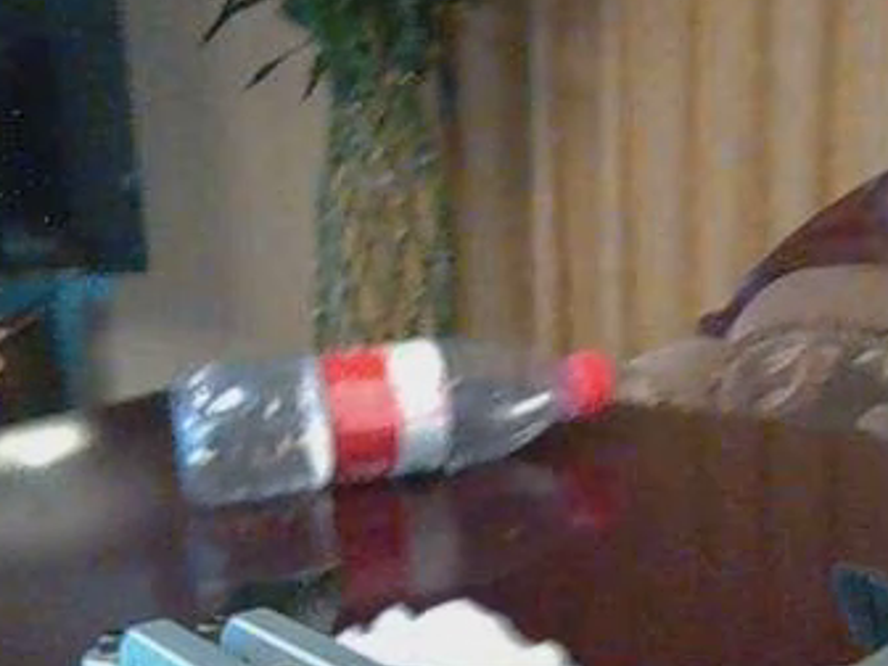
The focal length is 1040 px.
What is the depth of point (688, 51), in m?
2.401
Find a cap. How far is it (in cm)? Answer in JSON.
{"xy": [585, 376], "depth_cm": 52.7}
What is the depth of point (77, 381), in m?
2.651
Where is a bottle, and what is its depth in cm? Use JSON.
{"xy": [268, 429], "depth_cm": 45.1}
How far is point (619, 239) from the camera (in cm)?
255.7
